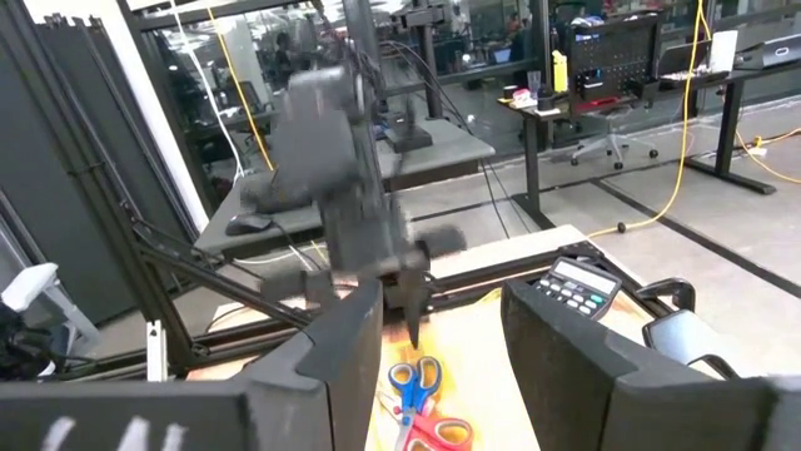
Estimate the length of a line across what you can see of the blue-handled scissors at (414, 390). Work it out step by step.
Physical size ≈ 5.4 cm
Endpoints: (401, 395), (440, 382)
Size in pixels = sqrt((440 - 401)^2 + (395 - 382)^2) = 41 px
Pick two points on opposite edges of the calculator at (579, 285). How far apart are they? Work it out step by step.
Physical size ≈ 10.8 cm
Endpoints: (549, 271), (611, 301)
Size in pixels = sqrt((611 - 549)^2 + (301 - 271)^2) = 69 px
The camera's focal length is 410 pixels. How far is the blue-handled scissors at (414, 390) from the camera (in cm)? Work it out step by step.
Depth = focal length * physical size / size in pixels = 410 * 5.4 / 41 = 54.0 cm
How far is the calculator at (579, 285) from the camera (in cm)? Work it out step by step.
Depth = focal length * physical size / size in pixels = 410 * 10.8 / 69 = 64.2 cm
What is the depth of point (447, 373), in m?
0.558
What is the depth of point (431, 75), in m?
1.296
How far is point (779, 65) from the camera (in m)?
2.198
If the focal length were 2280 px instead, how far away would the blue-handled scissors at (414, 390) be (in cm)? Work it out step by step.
Depth = focal length * physical size / size in pixels = 2280 * 5.4 / 41 = 300.3 cm
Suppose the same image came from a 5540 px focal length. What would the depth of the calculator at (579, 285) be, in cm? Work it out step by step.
Depth = focal length * physical size / size in pixels = 5540 * 10.8 / 69 = 867.1 cm
